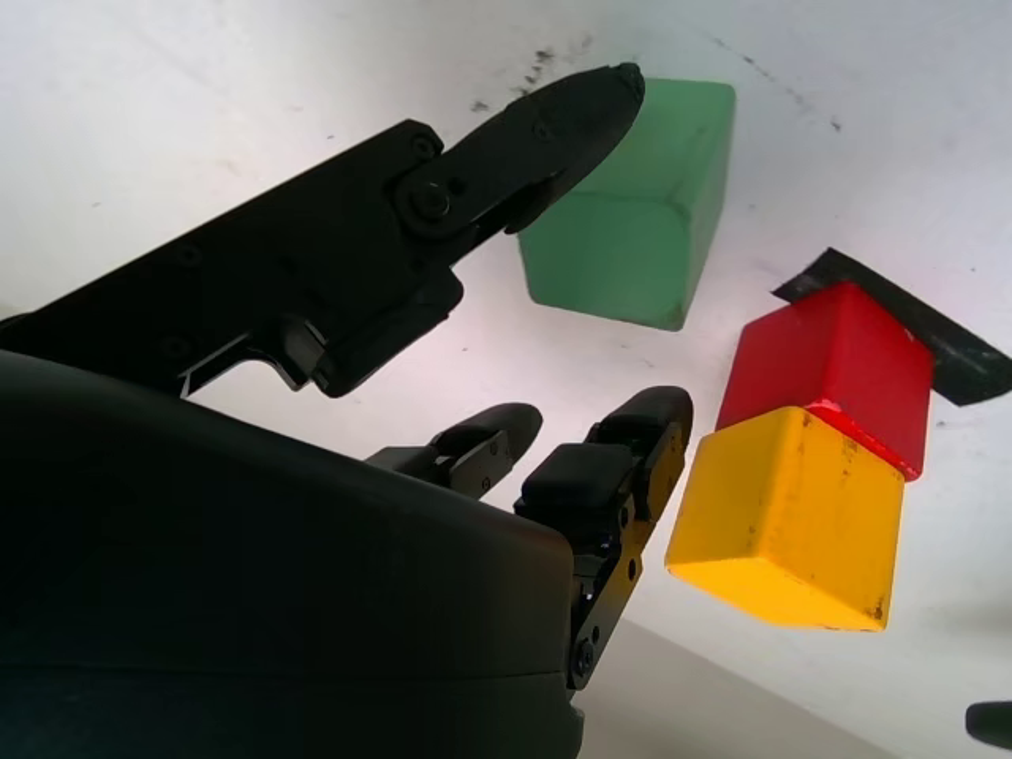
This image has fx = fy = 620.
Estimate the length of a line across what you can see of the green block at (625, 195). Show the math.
Physical size ~ 6.6 cm
Endpoints: (600, 317), (650, 78)
Size in the image = sqrt((650 - 600)**2 + (317 - 78)**2) = 244 px
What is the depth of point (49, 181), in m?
0.379
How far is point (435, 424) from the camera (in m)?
0.453
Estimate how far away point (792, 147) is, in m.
0.173
